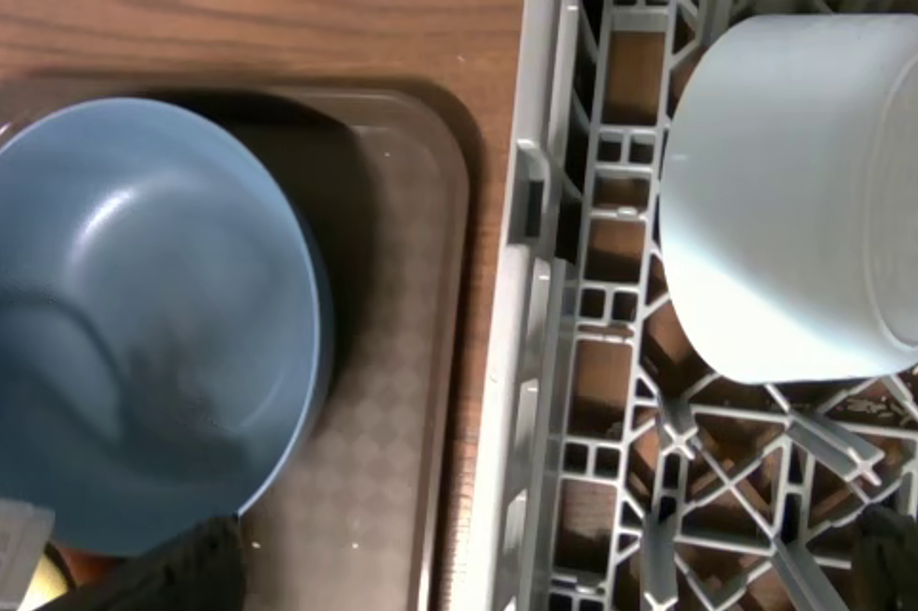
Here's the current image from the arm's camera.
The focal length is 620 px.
What side-to-side motion aligns the claw with the large dark brown serving tray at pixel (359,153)? Roughly 8.8 cm to the left for the large dark brown serving tray.
Before grasping the white bowl at pixel (829,168), what lateral and vertical alignment move is needed? Jog 7.2 cm to the right and 4.6 cm up.
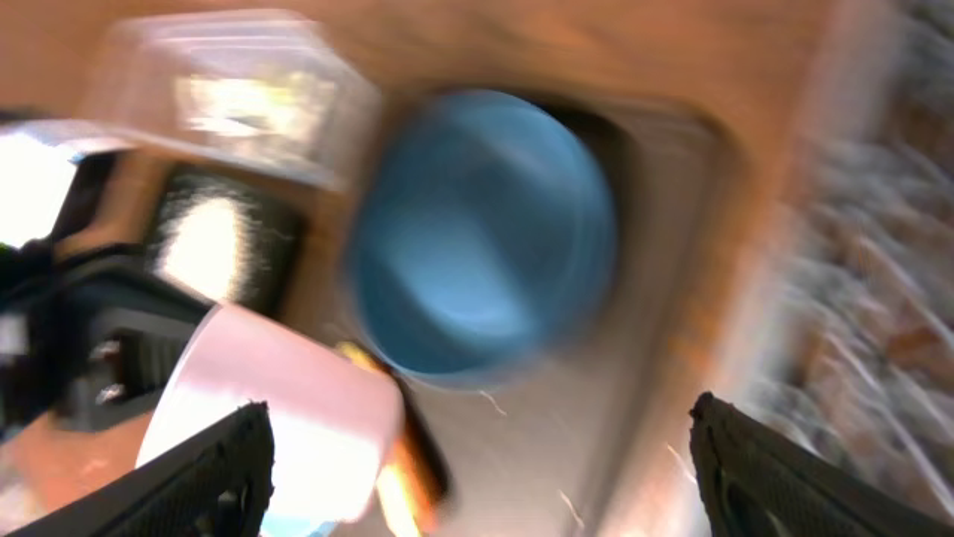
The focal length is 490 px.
What side-to-side motion aligns the claw with the blue plate at pixel (482,248)? Roughly 0.6 cm to the right for the blue plate at pixel (482,248).
